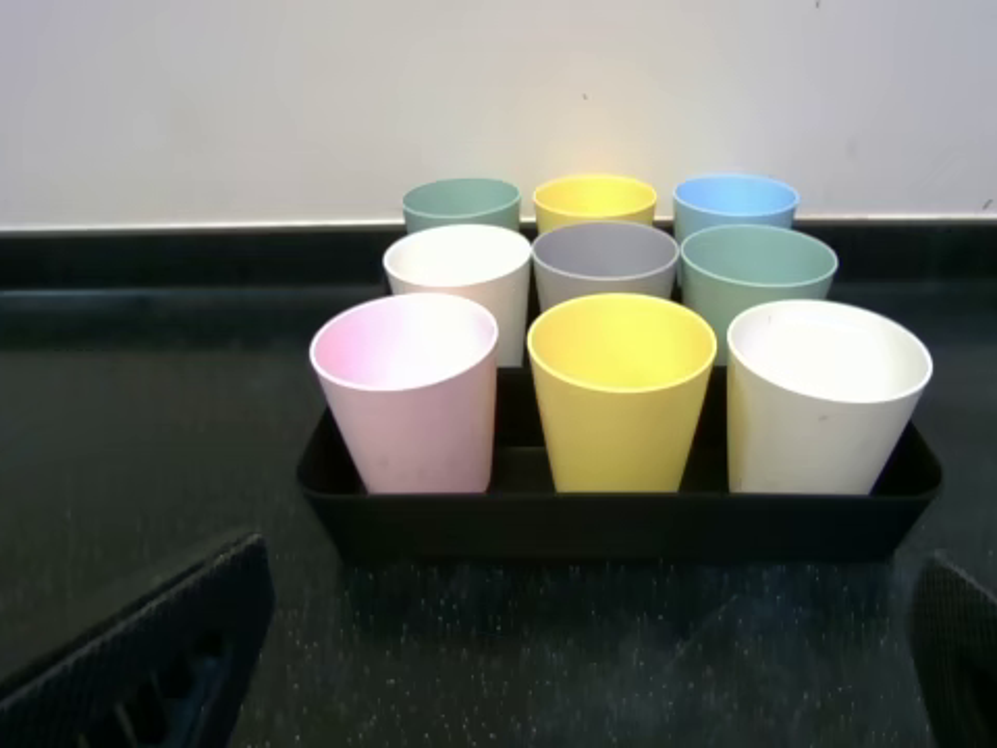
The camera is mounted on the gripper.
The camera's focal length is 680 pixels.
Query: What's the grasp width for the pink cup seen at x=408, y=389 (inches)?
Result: About 2.6 inches, judging by the image.
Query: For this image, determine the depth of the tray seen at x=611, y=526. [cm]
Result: Its depth is about 26.9 centimeters.
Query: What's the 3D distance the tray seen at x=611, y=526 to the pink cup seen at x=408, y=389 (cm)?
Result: About 9.8 centimeters, straight-line.
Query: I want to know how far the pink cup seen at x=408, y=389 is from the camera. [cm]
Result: Approximately 23.7 centimeters.
